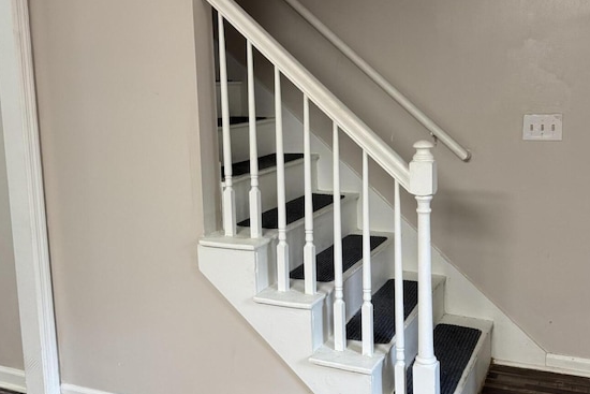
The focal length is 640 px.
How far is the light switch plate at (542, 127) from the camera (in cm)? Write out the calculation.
Endpoints: (522, 127), (562, 127)
Real size ~ 17.6 cm
Size in pixels = 562 - 522 = 40 px
Depth = focal length * real size / size in pixels = 640 * 17.6 / 40 = 281.6 cm
